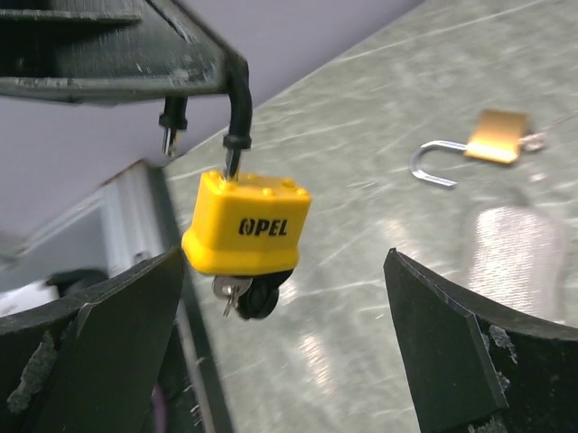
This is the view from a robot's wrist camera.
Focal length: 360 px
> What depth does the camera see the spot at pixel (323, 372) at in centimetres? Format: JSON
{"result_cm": 39.0}
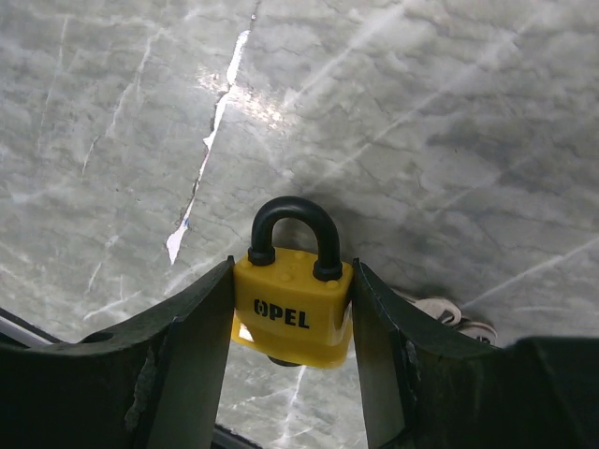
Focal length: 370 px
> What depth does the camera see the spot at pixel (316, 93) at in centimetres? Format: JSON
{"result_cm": 12.6}
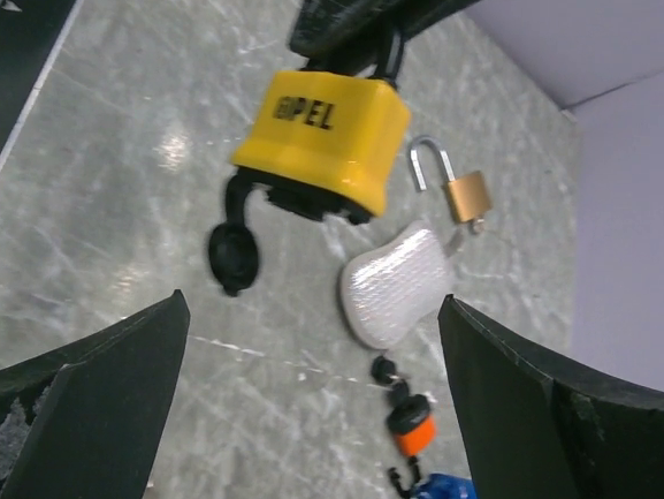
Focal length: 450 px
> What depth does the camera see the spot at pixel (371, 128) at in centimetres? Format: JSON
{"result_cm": 12.2}
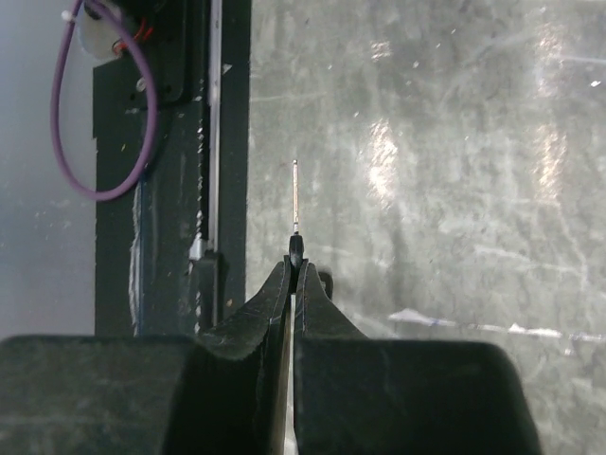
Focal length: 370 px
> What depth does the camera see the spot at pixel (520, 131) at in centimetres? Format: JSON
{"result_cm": 19.5}
